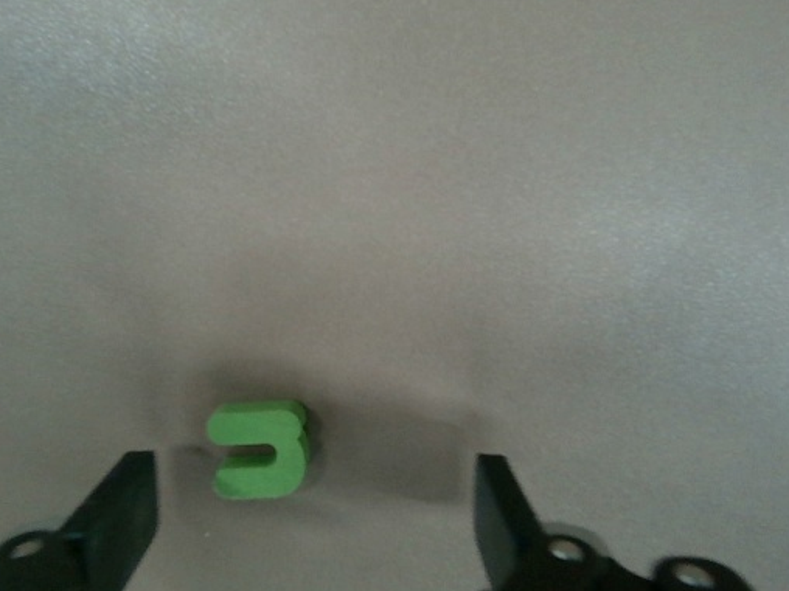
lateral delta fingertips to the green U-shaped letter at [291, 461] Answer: Around 0.005 metres left.
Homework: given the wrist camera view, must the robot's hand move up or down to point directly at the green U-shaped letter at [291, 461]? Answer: Looks like up.
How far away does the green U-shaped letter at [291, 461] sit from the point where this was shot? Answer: The depth is 0.151 metres.
